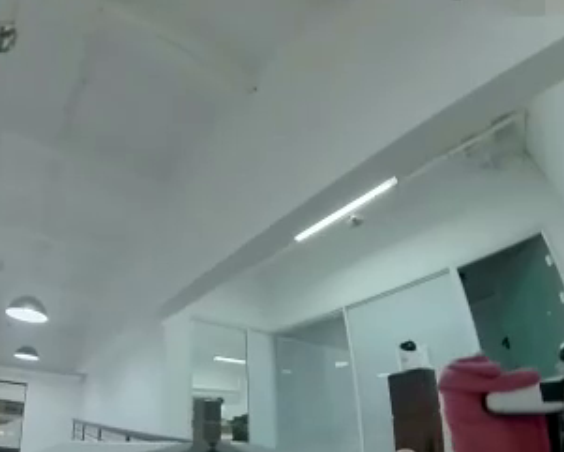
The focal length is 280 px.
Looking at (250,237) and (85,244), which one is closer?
(250,237)

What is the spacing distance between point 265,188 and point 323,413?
2433mm

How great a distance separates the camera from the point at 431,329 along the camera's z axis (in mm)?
2370

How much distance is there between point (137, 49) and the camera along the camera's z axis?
1.85 metres

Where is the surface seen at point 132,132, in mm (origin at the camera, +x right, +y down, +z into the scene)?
(-1272, -901, 2342)

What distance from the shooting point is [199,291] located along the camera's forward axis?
77.67 inches

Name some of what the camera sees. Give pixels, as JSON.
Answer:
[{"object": "cloth", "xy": [493, 428]}]

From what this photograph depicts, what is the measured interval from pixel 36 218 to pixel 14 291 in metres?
2.05

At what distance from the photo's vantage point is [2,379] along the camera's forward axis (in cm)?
338.5

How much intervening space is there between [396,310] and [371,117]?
6.477 feet

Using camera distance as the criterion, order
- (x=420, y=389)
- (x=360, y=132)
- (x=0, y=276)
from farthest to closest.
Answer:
(x=0, y=276)
(x=360, y=132)
(x=420, y=389)

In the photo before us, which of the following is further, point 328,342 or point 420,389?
point 328,342

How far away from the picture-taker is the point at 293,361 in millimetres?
3176

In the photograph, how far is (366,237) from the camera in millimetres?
3199

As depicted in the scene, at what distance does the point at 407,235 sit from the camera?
2.90m

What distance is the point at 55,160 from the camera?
223.7 cm

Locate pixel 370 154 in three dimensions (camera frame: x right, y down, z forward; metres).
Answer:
(0.362, -0.297, 1.222)

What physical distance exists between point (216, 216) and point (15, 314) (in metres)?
2.44
